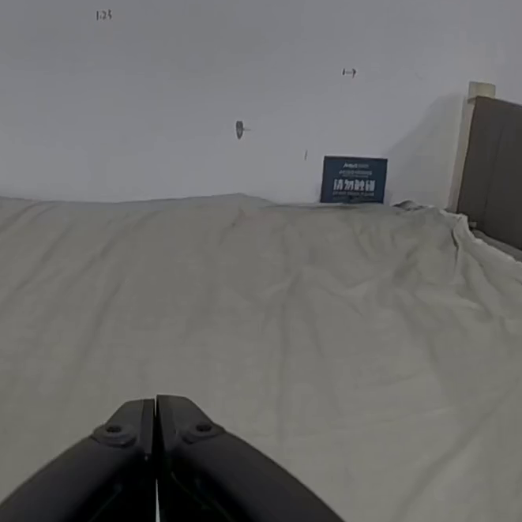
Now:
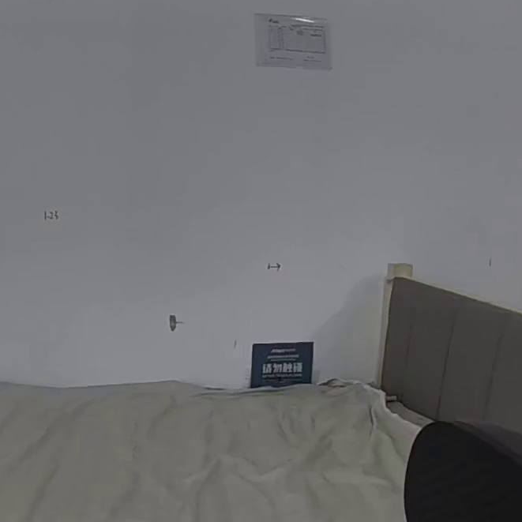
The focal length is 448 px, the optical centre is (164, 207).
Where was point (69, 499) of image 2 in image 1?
[138, 312]
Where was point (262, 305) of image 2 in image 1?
[333, 116]
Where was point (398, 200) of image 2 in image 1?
[480, 17]
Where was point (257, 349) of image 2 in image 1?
[328, 162]
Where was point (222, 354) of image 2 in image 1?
[290, 168]
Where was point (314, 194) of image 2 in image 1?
out of view
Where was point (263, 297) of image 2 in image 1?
[337, 106]
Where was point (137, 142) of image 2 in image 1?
out of view
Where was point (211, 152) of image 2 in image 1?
out of view
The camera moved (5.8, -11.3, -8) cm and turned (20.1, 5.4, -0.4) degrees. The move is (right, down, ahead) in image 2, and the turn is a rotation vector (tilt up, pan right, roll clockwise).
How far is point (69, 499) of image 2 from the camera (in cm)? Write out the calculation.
Same point in image 1: (138, 312)
Lens distortion: too large to triangulate
Depth ≈ 61.3 cm
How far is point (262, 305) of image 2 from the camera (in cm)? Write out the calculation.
Same point in image 1: (333, 116)
Lens distortion: too large to triangulate
Depth ≈ 118.2 cm
